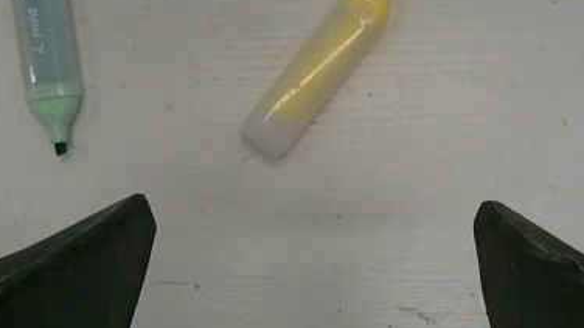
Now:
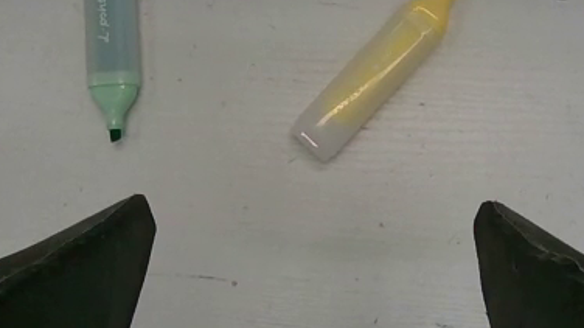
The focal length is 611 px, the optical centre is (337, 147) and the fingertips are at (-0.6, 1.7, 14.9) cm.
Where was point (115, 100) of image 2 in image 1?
[57, 112]
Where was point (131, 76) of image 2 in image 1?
[71, 87]
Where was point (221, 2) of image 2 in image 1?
[158, 3]
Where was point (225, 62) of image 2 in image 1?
[168, 65]
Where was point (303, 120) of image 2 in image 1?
[252, 119]
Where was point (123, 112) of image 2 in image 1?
[66, 124]
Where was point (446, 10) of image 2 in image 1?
out of view
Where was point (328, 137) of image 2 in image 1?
[278, 134]
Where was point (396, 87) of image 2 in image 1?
[343, 79]
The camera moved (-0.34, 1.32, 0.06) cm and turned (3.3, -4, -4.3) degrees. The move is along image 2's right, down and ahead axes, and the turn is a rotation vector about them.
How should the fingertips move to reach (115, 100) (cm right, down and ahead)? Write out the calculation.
In image 1: (57, 112)
Lens distortion: small
Without the rotation = (57, 112) rotated by (-3.3, 4, 4.3) degrees = (110, 129)
Parallax in y = 129 - 100 = 29 px
Pixels from centre = 129 - 147 = -18 px
Depth = (focal length × move down - pixels from centre × move ahead) / parallax = (611 × 1.32 - (-18) × 0.06) / 29 = (806.52 - (-1.08)) / 29 = 807.6 / 29 = 27.8 cm
Right of the camera = (x - centre x) × depth / focal length = (115 - 337) × 27.8 / 611 = -10.1 cm
Down from the camera = (y - centre y) × depth / focal length = (100 - 147) × 27.8 / 611 = -2.1 cm
Offset = (right, down, depth) - fingertips = (-10.1, -2.1, 27.8) - (-0.6, 1.7, 14.9) = (-9.5, -3.8, 12.9) cm
Between the fingers? no
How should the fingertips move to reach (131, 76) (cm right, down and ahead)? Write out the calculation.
In image 1: (71, 87)
Lens distortion: small
Without the rotation = (71, 87) rotated by (-3.3, 4, 4.3) degrees = (125, 106)
Parallax in y = 106 - 76 = 30 px
Pixels from centre = 106 - 147 = -41 px
Depth = (focal length × move down - pixels from centre × move ahead) / parallax = (611 × 1.32 - (-41) × 0.06) / 30 = (806.52 - (-2.46)) / 30 = 808.98 / 30 = 27.0 cm
Right of the camera = (x - centre x) × depth / focal length = (131 - 337) × 27.0 / 611 = -9.1 cm
Down from the camera = (y - centre y) × depth / focal length = (76 - 147) × 27.0 / 611 = -3.1 cm
Offset = (right, down, depth) - fingertips = (-9.1, -3.1, 27.0) - (-0.6, 1.7, 14.9) = (-8.5, -4.8, 12.1) cm
Between the fingers? no
